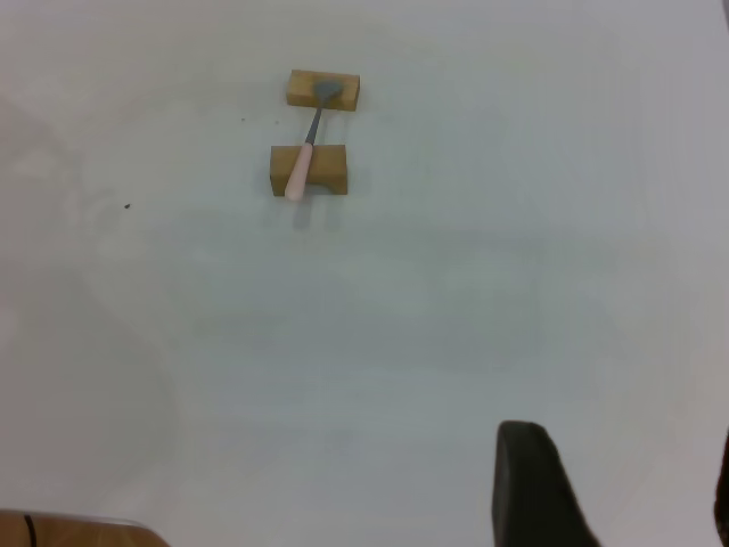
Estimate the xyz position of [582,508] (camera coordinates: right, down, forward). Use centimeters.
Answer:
(14.8, 15.1, 46.1)

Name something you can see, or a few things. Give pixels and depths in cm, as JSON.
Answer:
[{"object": "wooden blocks", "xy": [316, 166], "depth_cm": 55.8}]

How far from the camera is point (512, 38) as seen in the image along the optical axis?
26.20 inches

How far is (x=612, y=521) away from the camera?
0.457m

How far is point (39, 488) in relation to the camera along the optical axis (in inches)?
18.47

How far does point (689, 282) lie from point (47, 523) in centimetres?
49.3

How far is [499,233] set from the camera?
1.845ft

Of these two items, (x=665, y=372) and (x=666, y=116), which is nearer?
(x=665, y=372)

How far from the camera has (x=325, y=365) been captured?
1.671ft

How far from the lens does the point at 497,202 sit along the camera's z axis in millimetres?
577

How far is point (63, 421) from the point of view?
0.491 metres

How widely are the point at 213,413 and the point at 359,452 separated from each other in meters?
0.107

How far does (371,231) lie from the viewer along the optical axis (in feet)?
1.849

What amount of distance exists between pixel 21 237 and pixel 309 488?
31.0cm

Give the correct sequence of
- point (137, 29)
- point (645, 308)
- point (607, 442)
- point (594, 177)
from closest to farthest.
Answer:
point (607, 442) → point (645, 308) → point (594, 177) → point (137, 29)

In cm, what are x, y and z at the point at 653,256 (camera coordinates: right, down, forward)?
(23.3, -1.8, 55.1)

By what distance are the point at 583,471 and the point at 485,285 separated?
0.152 meters

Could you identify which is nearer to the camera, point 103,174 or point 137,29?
point 103,174
